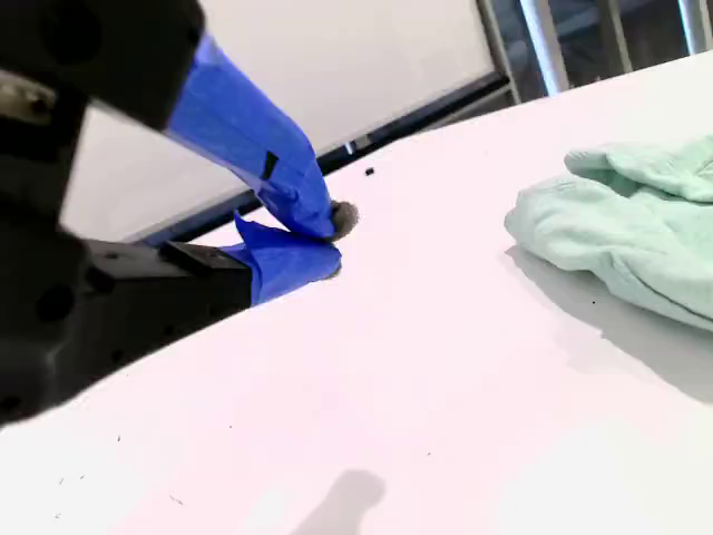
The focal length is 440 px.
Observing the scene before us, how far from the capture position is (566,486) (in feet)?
0.348

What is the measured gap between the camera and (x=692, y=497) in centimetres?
9.3

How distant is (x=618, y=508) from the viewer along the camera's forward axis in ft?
0.317

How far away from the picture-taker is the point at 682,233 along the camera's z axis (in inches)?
6.33

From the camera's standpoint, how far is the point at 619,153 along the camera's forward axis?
203 mm

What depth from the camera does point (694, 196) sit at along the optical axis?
17.8 cm

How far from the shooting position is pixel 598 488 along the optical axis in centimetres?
10.2

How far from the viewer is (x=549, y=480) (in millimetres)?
109

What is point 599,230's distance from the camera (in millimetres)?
170
